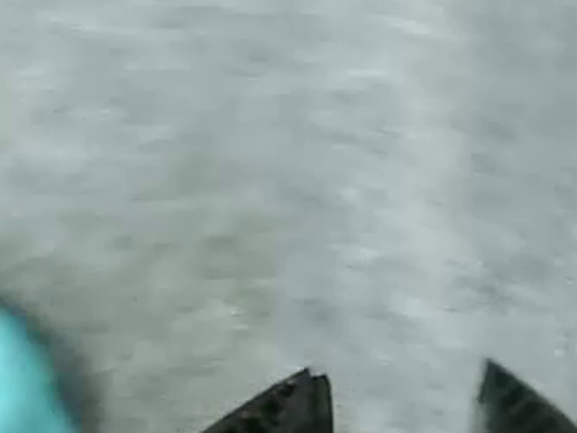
Need depth of the surface at (x=150, y=373) from the camera.
=> 10.5 inches
Measure the surface at (x=449, y=345) to the surface at (x=369, y=112), straight line.
=> 3.1 inches
Does the surface at (x=18, y=270) fall at a range of less than 13 inches from the camera? (Y/N)
=> Y
What is the distance between the camera and the surface at (x=65, y=256)?
=> 10.7 inches
